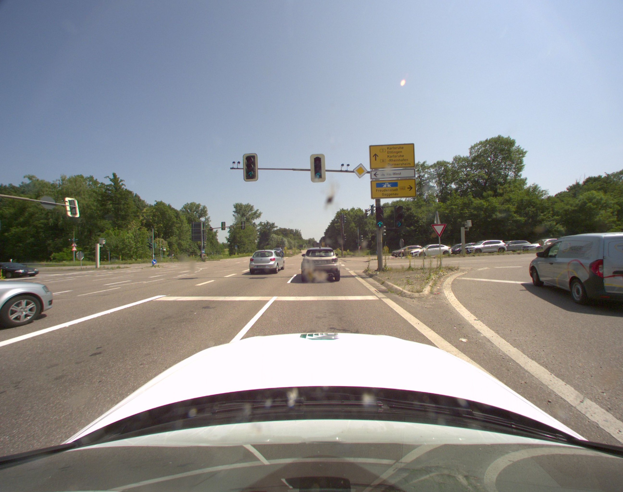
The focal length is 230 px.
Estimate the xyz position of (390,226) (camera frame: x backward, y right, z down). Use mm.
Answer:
(-51638, 16568, -3911)

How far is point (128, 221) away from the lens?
6122 centimetres

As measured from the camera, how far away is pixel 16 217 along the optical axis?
2212 inches

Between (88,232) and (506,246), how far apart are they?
3731 inches

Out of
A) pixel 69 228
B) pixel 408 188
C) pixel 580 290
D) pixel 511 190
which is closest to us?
pixel 580 290

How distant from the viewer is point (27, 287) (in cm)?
487

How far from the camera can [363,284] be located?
9.41 meters

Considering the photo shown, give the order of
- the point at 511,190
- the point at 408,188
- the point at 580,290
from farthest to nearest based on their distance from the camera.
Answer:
the point at 511,190 > the point at 408,188 > the point at 580,290

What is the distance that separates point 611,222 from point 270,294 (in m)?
64.2

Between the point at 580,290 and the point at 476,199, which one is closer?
the point at 580,290

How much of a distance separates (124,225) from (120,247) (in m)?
17.3

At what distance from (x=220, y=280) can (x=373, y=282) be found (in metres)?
7.13

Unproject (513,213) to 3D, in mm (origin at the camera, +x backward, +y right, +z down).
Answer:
(-39218, 33266, -5229)

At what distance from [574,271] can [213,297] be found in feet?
32.6

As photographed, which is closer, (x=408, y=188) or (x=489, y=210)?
(x=408, y=188)

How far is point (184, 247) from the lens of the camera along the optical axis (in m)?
78.2

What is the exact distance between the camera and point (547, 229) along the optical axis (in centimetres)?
4018

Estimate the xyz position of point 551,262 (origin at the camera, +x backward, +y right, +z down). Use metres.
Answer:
(-7.11, 7.20, 0.53)

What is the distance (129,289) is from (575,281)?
46.8 ft

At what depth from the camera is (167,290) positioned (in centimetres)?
869

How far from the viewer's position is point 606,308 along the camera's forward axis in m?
5.42

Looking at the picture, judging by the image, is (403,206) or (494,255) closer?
(494,255)

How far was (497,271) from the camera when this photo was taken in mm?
12100
